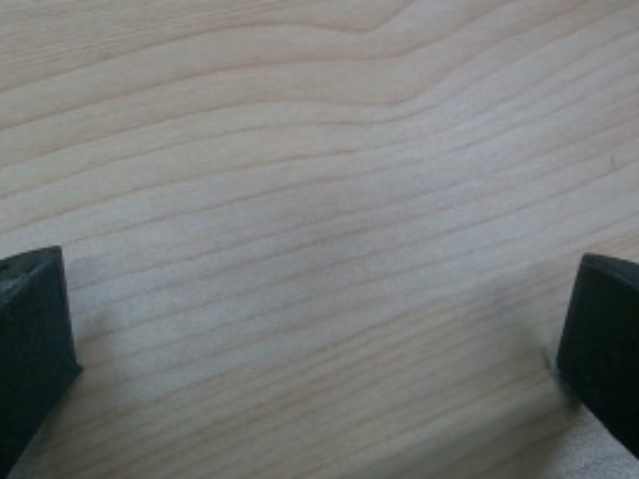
Between pixel column 592, row 408 and pixel column 575, row 22, the lens is nearest to pixel column 592, row 408.
In camera coordinates, pixel column 404, row 258 has a depth of 4.4 in.
Depth comparison of pixel column 358, row 5 and pixel column 354, row 341: the farther is pixel column 358, row 5.
Between pixel column 170, row 399 and pixel column 365, row 53, the object deeper in the scene is pixel column 365, row 53.
